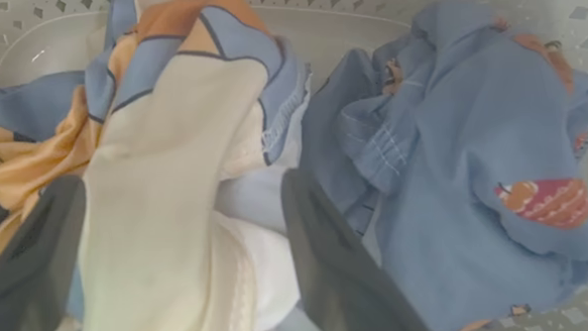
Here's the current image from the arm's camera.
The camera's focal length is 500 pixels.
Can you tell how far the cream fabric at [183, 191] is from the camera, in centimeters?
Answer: 12.5
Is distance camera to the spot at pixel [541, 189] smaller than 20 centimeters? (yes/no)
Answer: yes
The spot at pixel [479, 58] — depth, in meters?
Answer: 0.177
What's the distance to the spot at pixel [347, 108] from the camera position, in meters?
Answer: 0.200
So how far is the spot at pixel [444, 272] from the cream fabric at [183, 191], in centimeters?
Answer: 8.9
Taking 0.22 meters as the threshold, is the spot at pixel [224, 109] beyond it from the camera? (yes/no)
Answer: no
